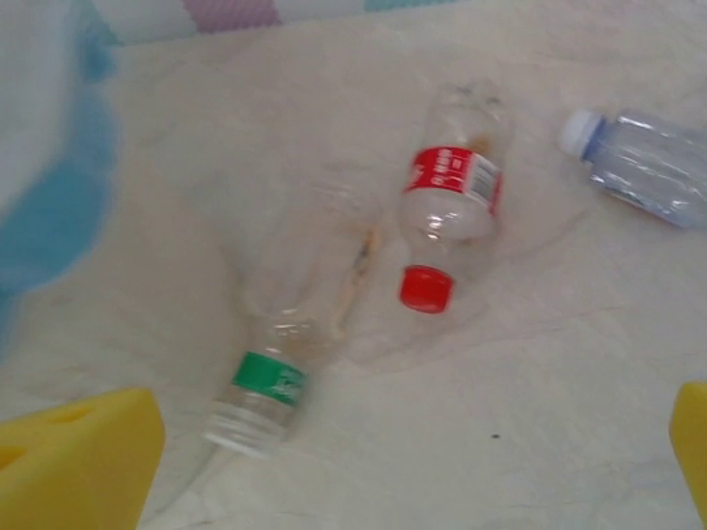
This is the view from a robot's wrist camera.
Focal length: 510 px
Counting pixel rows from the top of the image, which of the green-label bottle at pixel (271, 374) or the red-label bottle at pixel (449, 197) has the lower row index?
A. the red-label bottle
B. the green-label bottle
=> A.
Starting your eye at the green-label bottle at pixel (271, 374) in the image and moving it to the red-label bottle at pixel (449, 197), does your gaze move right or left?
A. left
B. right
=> B.
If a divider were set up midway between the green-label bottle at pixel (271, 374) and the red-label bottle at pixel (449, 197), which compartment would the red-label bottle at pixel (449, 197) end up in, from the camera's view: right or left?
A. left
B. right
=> B.
